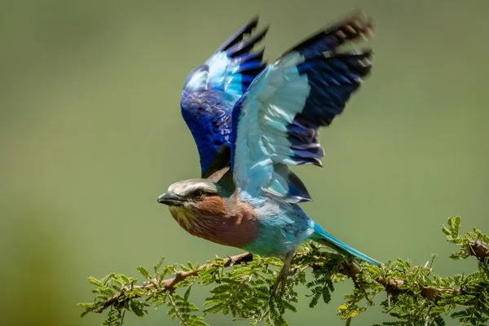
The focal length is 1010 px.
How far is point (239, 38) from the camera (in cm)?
143.9
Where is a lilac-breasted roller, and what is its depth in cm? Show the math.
Location: (266, 138)
Endpoints: (222, 244), (356, 14)
Size in pixels = √((356 − 222)² + (244 − 14)²) = 266 px
Actual size ≈ 29.5 cm
Distance from the camera = focal length × actual size / size in pixels = 1010 × 29.5 / 266 = 112.0 cm
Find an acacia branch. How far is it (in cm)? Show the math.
Location: (177, 279)
Endpoints: (95, 311), (250, 254)
Size in pixels = √((250 − 95)² + (311 − 254)²) = 165 px
Actual size ≈ 17.4 cm
Distance from the camera = focal length × actual size / size in pixels = 1010 × 17.4 / 165 = 106.5 cm
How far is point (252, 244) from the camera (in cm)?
112.8
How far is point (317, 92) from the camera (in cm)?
109.7
